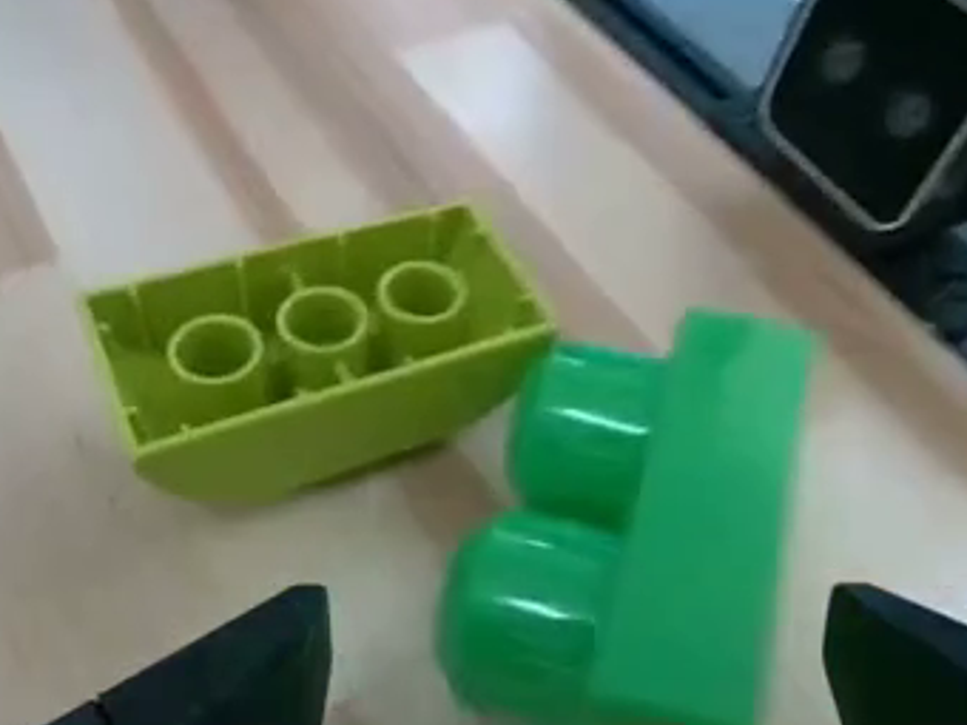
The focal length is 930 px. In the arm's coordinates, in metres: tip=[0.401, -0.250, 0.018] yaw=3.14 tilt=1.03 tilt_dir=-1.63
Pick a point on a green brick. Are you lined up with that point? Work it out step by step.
Green brick: at (661, 564)
Going straight down, the gripper lands at: (594, 630)
Offset right in the image ≈ 0.007 m
Offset up in the image ≈ 0.004 m
Image right, in the arm's axes = (cos(yaw), sin(yaw)) = (cos(3.14), sin(3.14)) = (-1.000, 0.002)
Image up, in the arm's axes = (-sin(yaw), cos(yaw)) = (-0.002, -1.000)
Move = offset right × image right + offset up × image up = 0.007 × (-1.000, 0.002) + 0.004 × (-0.002, -1.000) = (-0.007, -0.004) m
New position = tip + move = (0.401, -0.250) + (-0.007, -0.004) = (0.394, -0.254) m
Length of the move = √((-0.007)² + (-0.004)²) = 0.008 m
Lined up (within 0.02 m)? 0.008 < 0.02, so yes
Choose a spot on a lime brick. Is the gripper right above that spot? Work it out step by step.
Lime brick: at (317, 348)
Going straight down, the gripper lands at: (594, 630)
Offset right in the image ≈ -0.038 m
Offset up in the image ≈ 0.041 m
Image right, in the arm's axes = (cos(yaw), sin(yaw)) = (cos(3.14), sin(3.14)) = (-1.000, 0.002)
Image up, in the arm's axes = (-sin(yaw), cos(yaw)) = (-0.002, -1.000)
Move = offset right × image right + offset up × image up = -0.038 × (-1.000, 0.002) + 0.041 × (-0.002, -1.000) = (0.038, -0.041) m
New position = tip + move = (0.401, -0.250) + (0.038, -0.041) = (0.439, -0.291) m
Length of the move = √(0.038² + (-0.041)²) = 0.056 m
Lined up (within 0.02 m)? 0.056 ≥ 0.02, so no
